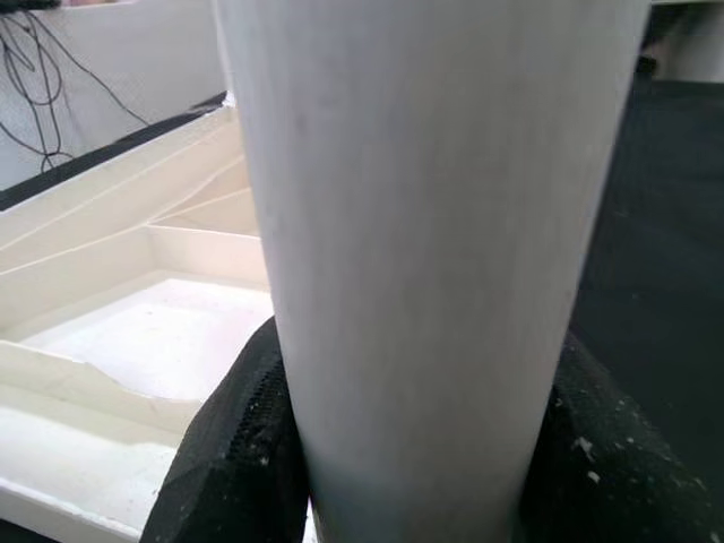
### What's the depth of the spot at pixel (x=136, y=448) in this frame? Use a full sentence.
In camera coordinates, the spot at pixel (x=136, y=448) has a depth of 16.9 centimetres.

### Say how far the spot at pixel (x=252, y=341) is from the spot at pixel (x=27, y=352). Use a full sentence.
From the spot at pixel (x=252, y=341) to the spot at pixel (x=27, y=352) it is 17.1 centimetres.

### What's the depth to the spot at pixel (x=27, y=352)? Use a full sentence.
From where the picture was taken, the spot at pixel (x=27, y=352) is about 19.1 centimetres away.

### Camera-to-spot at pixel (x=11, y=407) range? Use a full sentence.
The spot at pixel (x=11, y=407) is at a depth of 18.7 centimetres.

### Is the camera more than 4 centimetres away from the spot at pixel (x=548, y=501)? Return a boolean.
true

